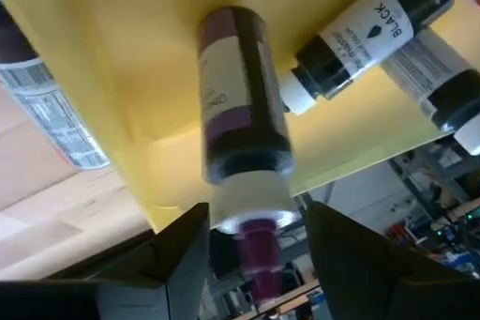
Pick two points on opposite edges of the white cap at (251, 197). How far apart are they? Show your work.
Actual size ≈ 1.7 cm
Opposite edges: (248, 171), (255, 219)
Apparent size = √((255 - 248)² + (219 - 171)²) = 49 px
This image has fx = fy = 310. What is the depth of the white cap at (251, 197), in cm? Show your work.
Distance = focal length · actual size / apparent size = 310 · 1.7 / 49 = 10.8 cm
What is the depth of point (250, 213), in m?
0.099
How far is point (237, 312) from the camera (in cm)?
258.4
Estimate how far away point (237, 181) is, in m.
0.107
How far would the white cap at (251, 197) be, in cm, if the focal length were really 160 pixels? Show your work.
Distance = focal length · actual size / apparent size = 160 · 1.7 / 49 = 5.6 cm
